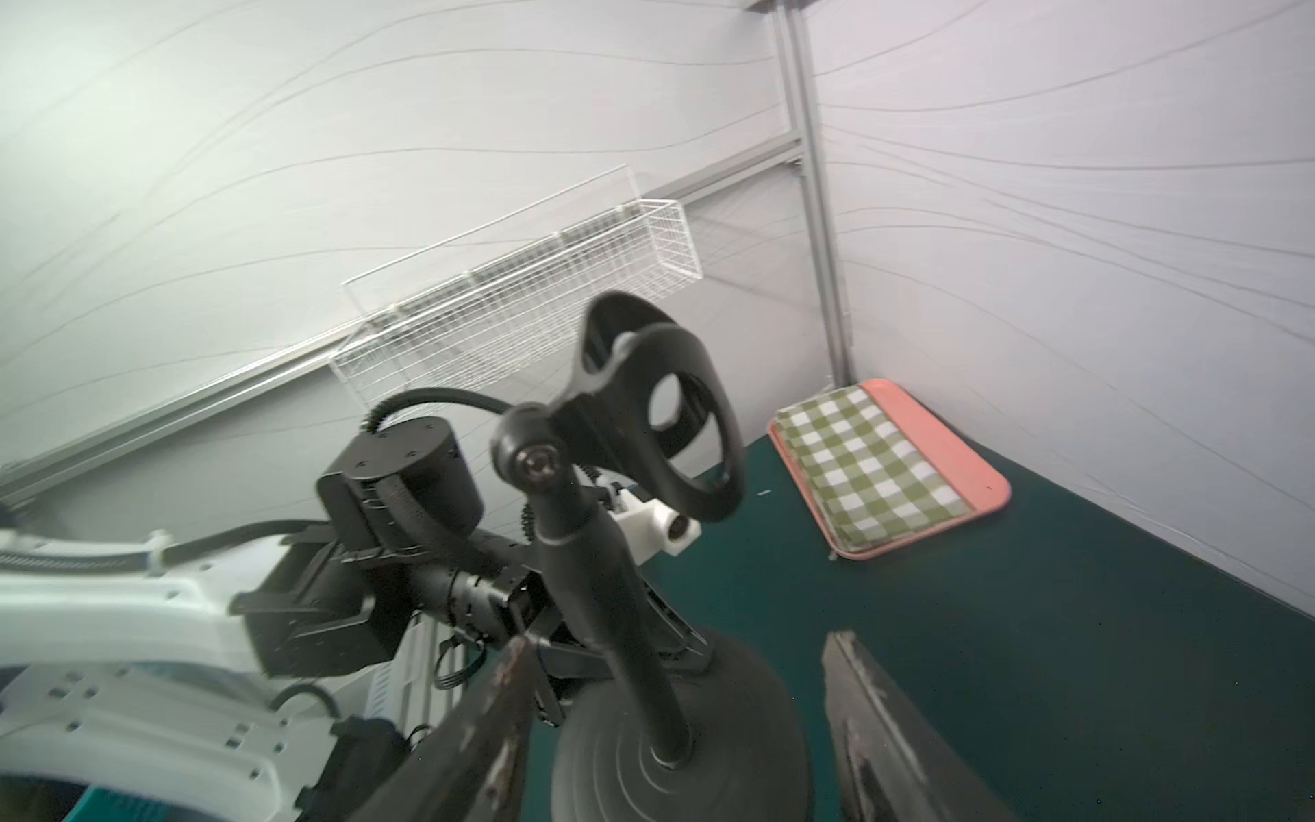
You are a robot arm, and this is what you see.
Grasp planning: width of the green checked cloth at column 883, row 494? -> roughly 6.1 in
